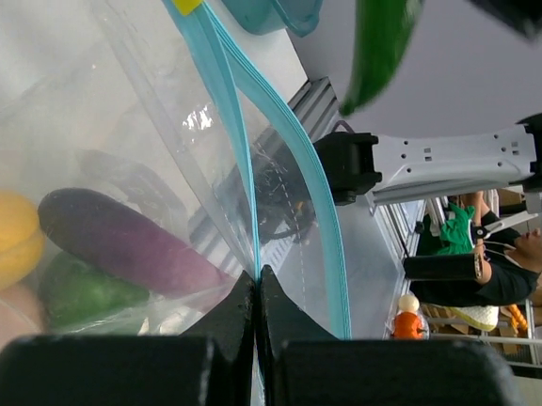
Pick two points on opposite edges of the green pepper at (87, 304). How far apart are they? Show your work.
Real size ≈ 8.6 cm
Edge pixels: (40, 282), (139, 328)
Size in pixels = √((139 - 40)² + (328 - 282)²) = 109 px
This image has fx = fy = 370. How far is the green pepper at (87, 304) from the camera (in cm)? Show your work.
Depth = focal length × real size / size in pixels = 370 × 8.6 / 109 = 29.2 cm
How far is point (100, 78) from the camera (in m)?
0.352
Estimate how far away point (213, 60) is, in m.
0.137
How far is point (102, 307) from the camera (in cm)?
30.0
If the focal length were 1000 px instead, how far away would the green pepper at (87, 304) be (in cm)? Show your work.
Depth = focal length × real size / size in pixels = 1000 × 8.6 / 109 = 78.9 cm
